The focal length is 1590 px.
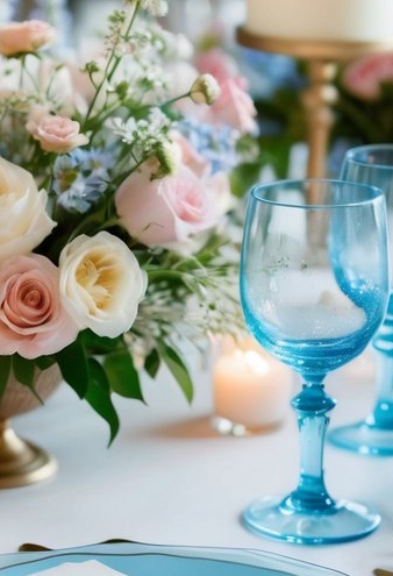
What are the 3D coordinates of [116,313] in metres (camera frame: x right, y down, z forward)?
(-0.05, 0.02, 1.09)

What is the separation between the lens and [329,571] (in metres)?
0.96

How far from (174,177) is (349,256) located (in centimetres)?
18

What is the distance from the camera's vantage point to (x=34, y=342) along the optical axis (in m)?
1.08

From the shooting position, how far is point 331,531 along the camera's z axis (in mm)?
1114

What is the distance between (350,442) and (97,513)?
0.25 metres

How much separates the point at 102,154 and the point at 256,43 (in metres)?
0.45

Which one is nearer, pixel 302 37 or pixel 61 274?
pixel 61 274

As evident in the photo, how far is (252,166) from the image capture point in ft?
6.00

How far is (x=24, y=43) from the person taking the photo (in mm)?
1214

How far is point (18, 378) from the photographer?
112 centimetres

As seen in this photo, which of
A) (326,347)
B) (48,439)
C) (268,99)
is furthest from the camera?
(268,99)

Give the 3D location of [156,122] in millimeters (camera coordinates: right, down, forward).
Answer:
(-30, -124, 1187)

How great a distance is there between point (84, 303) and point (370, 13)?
0.61 meters

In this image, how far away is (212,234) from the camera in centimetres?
132

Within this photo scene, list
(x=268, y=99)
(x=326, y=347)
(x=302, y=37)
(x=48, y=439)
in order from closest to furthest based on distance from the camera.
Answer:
(x=326, y=347), (x=48, y=439), (x=302, y=37), (x=268, y=99)

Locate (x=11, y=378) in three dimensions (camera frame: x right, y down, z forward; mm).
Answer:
(-139, 68, 1193)

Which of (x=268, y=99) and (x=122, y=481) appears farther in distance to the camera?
(x=268, y=99)

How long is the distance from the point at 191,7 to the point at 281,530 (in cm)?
198

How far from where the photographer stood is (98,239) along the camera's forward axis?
1.10 meters

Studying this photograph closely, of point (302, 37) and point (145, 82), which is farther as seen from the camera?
point (302, 37)

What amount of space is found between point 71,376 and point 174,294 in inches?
5.2

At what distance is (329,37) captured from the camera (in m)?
1.56
